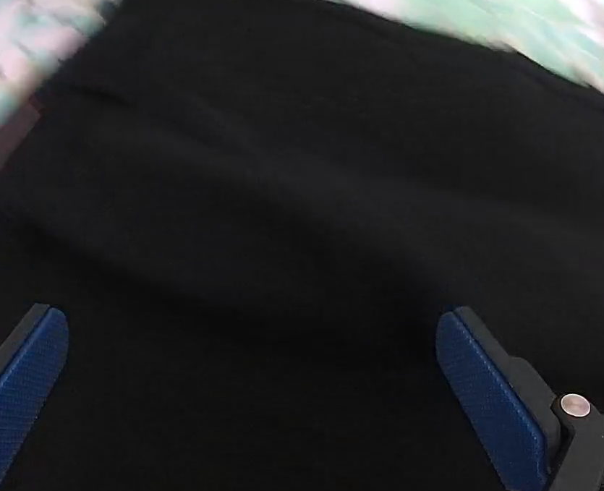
Along the camera's viewing axis, the point at (67, 197) is 164 mm out.
Along the camera's viewing axis, the point at (134, 251) is 158 mm out.
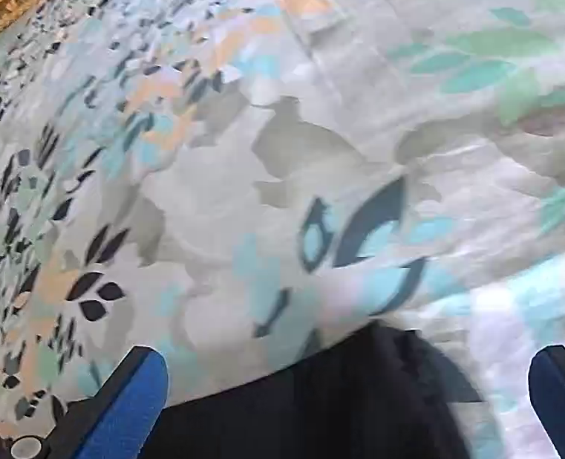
Along the camera's viewing axis, the point at (279, 27) is 367 mm out.
Along the camera's viewing axis, the point at (353, 208) is 253 mm out.
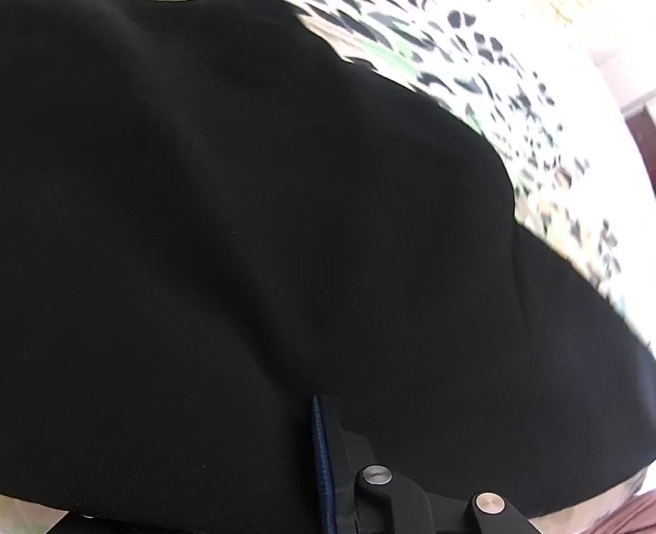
Along the camera's viewing axis, the point at (319, 178) is 155 mm out.
Along the camera's viewing axis, the point at (332, 82) is 170 mm out.
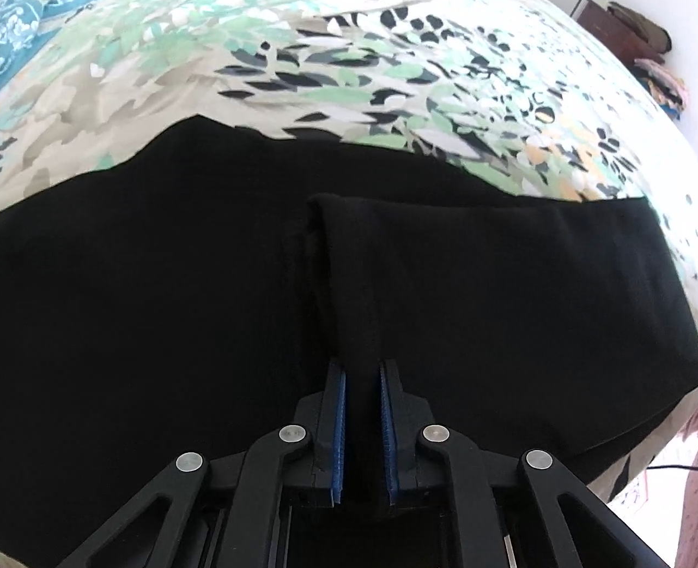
Along the camera's viewing axis, the point at (626, 149) is 333 mm out.
Along the camera's viewing axis, the point at (501, 277) is 172 mm out.
